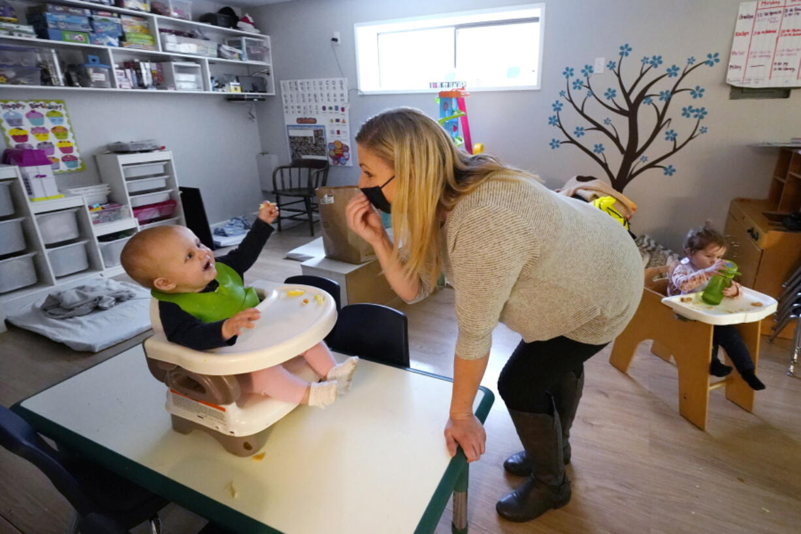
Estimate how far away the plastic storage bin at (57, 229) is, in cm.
317.4
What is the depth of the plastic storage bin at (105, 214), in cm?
347.9
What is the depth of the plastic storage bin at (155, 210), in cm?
385.0
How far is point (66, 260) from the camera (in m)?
3.266
